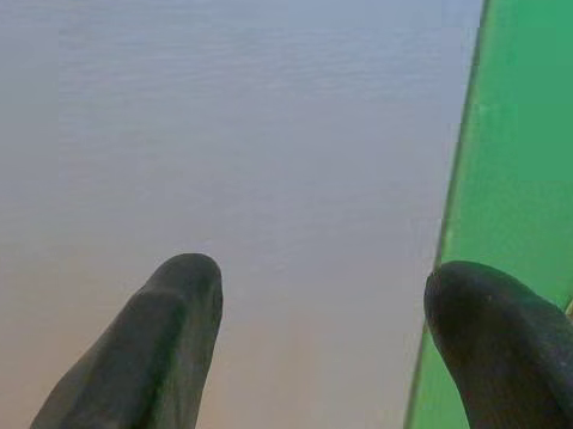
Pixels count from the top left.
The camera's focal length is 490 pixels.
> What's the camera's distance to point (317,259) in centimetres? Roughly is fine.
roughly 20 cm
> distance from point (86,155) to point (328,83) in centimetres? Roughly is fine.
roughly 8 cm
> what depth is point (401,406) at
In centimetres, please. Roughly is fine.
roughly 26 cm
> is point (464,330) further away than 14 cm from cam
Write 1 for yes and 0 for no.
0
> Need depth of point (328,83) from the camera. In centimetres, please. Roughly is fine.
roughly 17 cm
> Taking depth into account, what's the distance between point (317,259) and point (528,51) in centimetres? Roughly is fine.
roughly 11 cm
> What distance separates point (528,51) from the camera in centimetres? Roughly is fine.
roughly 17 cm
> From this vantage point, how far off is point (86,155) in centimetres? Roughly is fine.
roughly 16 cm
